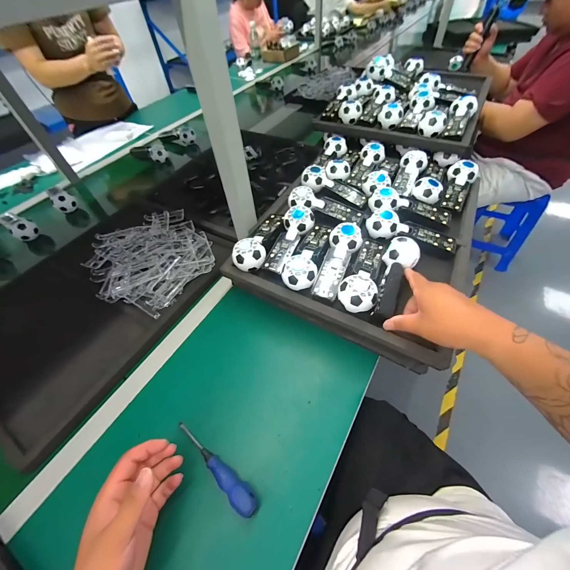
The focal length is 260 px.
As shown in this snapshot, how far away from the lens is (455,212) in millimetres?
578

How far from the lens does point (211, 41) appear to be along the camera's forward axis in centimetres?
33.5

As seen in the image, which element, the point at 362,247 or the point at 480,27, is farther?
the point at 480,27

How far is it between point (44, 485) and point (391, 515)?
52.9cm

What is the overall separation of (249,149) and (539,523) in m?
1.779

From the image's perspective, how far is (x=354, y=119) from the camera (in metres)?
0.739

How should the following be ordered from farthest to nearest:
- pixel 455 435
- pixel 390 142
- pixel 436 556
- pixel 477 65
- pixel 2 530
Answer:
1. pixel 455 435
2. pixel 477 65
3. pixel 390 142
4. pixel 2 530
5. pixel 436 556

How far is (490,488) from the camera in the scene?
111.7cm

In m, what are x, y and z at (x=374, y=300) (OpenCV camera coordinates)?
(0.145, 0.025, 0.417)

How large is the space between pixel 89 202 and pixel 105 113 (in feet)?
1.975

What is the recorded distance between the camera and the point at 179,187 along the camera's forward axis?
0.835 m

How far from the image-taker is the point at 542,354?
28.6 cm

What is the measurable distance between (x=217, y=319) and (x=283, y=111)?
119.8 cm

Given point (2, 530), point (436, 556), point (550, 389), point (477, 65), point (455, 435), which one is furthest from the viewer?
point (455, 435)

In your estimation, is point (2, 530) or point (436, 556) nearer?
point (436, 556)

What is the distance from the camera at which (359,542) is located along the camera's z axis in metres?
0.350

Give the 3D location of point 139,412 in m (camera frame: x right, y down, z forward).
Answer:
(-0.254, 0.222, 0.449)

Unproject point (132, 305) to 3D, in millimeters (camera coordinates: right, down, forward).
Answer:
(-329, 45, 559)

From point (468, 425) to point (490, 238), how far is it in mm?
1234

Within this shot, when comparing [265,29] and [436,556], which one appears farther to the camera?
[265,29]

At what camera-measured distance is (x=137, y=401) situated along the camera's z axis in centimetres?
45.9

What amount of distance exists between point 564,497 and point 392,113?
4.671 ft

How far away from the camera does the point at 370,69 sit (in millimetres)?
815
